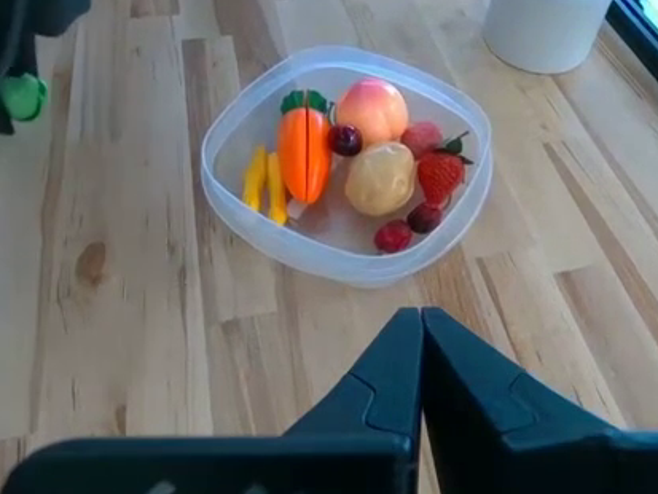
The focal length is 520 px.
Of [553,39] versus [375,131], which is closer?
[375,131]

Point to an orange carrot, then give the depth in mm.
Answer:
(305,147), 348 mm

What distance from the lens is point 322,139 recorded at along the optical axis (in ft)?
1.163

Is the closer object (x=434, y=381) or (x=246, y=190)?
(x=434, y=381)

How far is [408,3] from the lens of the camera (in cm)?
52.3

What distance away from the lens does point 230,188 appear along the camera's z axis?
0.375m

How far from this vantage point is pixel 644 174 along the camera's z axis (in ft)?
1.302

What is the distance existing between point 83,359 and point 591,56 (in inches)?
19.88

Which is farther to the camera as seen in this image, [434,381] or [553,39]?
[553,39]

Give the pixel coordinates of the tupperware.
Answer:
(344, 160)

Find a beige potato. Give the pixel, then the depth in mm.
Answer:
[379, 179], 335 mm

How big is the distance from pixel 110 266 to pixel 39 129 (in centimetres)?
14.7

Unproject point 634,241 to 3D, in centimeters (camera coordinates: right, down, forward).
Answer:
(22.3, -0.4, 35.8)

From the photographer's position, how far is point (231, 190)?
374mm

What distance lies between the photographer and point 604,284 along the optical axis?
33.8 centimetres

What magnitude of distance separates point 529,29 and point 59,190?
402mm

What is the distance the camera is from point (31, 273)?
337 mm

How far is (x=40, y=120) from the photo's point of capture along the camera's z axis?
0.413m

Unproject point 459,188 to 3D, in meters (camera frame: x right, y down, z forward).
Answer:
(0.093, -0.041, 0.358)

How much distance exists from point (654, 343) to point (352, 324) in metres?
0.194
